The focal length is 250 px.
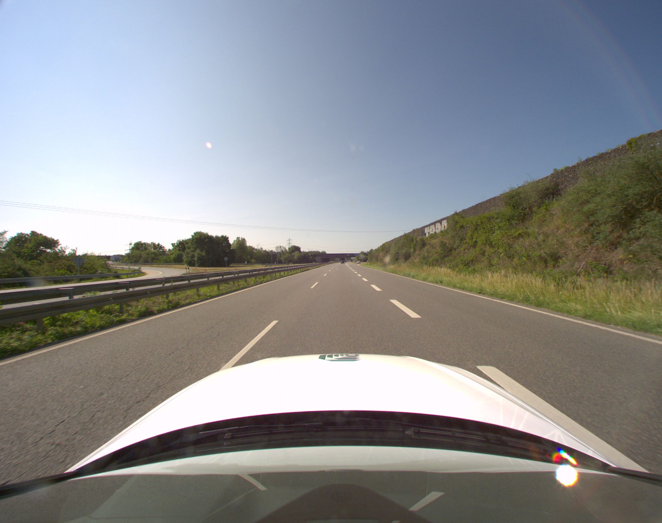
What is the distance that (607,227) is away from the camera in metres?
11.2

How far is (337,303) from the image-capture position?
875cm

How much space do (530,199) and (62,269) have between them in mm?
46237

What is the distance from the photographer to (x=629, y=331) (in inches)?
202

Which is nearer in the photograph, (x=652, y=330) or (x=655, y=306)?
(x=652, y=330)

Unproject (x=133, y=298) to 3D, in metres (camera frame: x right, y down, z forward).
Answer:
(-6.16, 1.15, 7.57)

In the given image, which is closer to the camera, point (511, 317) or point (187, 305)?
point (511, 317)

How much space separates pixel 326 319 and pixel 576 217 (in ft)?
41.8

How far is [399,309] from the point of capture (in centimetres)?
747

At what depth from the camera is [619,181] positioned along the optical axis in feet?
30.1

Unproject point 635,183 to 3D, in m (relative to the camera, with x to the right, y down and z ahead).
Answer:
(10.96, -2.77, 9.07)

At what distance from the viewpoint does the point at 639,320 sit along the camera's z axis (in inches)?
209

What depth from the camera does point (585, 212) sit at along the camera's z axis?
36.9 ft

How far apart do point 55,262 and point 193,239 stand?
125ft

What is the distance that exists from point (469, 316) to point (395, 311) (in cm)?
192

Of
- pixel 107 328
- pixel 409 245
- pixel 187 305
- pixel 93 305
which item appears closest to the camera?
pixel 107 328

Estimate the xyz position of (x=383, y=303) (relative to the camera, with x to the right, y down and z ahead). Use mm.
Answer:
(1658, 1498, 8595)

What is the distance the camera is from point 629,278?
8661 millimetres

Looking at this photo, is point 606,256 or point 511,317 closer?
point 511,317

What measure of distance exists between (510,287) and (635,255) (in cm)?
431

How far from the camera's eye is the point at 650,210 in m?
9.56

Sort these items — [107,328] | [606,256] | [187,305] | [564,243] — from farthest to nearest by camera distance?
[564,243], [606,256], [187,305], [107,328]

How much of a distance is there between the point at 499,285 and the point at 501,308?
3.67 meters
